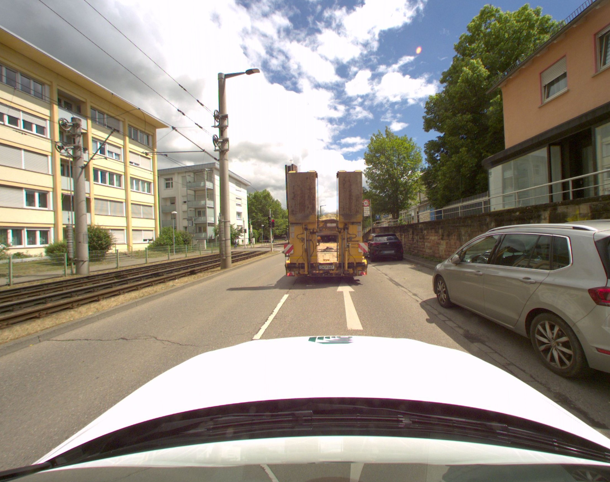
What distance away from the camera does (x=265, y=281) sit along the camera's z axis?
932 cm

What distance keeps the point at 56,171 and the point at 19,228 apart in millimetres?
4714

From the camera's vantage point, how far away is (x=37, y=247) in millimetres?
20785

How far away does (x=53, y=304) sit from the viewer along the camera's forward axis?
22.8 feet

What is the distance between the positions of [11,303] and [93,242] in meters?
12.0

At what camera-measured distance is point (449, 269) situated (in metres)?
4.96

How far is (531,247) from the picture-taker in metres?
3.05

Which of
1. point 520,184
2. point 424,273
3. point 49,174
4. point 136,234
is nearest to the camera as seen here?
point 424,273

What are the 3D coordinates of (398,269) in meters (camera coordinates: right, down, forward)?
(3.97, 1.16, 11.07)

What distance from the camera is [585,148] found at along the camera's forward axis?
328 inches

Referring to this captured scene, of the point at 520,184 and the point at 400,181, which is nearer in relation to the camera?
the point at 520,184

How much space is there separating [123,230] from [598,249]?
32366mm

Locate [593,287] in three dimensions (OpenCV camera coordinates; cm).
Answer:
(266, 42, 229)

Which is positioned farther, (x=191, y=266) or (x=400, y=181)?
(x=400, y=181)

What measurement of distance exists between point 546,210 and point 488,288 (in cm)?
345

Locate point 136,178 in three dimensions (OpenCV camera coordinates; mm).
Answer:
(-17234, -6385, 29354)

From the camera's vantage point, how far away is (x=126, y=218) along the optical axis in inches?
1094

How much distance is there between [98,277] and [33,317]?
806cm

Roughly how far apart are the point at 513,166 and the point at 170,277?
15.6 m

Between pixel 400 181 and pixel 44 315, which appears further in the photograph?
pixel 400 181

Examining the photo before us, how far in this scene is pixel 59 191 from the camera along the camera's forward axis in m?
21.8

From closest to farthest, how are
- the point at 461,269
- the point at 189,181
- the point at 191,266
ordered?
the point at 461,269
the point at 191,266
the point at 189,181

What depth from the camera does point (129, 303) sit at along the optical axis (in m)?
6.26
